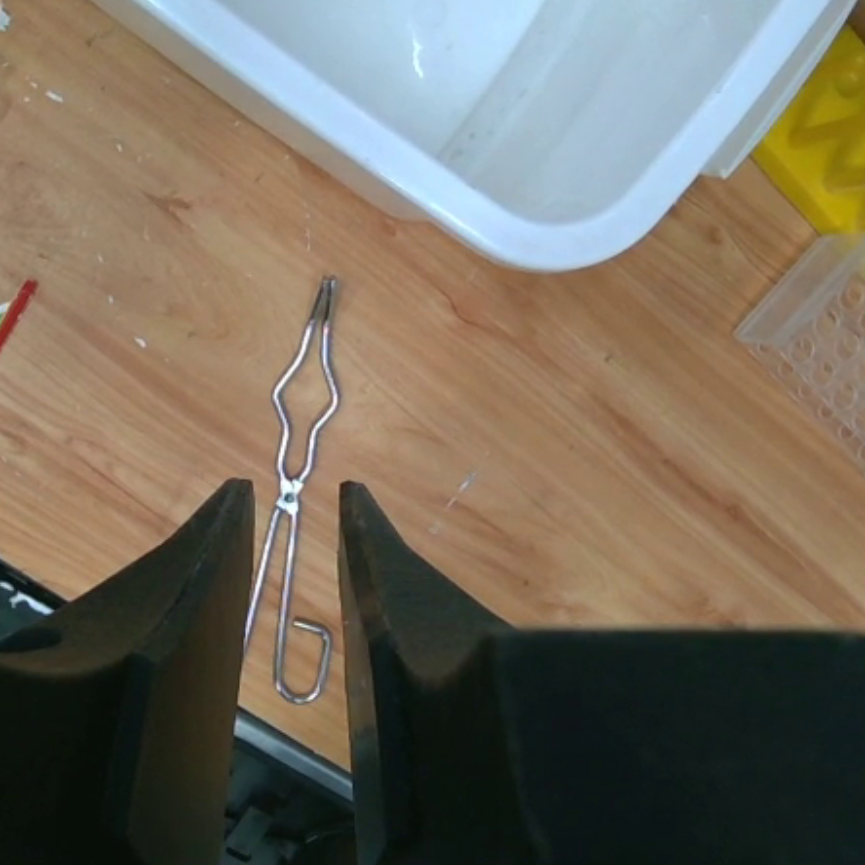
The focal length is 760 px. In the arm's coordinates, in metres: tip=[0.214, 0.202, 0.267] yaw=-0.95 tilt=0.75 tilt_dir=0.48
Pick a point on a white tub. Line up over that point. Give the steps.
White tub: pixel (530, 94)
Where the gripper would land: (255, 375)
Offset right in the image ≈ 0.142 m
Offset up in the image ≈ 0.144 m
Image right, in the arm's axes = (cos(yaw), sin(yaw)) = (cos(-0.95), sin(-0.95)) = (0.582, -0.813)
Image up, in the arm's axes = (-sin(yaw), cos(yaw)) = (0.813, 0.582)
Move = offset right · image right + offset up · image up = 0.142 · (0.582, -0.813) + 0.144 · (0.813, 0.582) = (0.200, -0.032) m
Goal = tip + move = (0.214, 0.202) + (0.200, -0.032) = (0.414, 0.170) m
Length of the move = √(0.200² + (-0.032)²) = 0.203 m
Already lined up (within 0.02 m)? 0.203 ≥ 0.02, so no
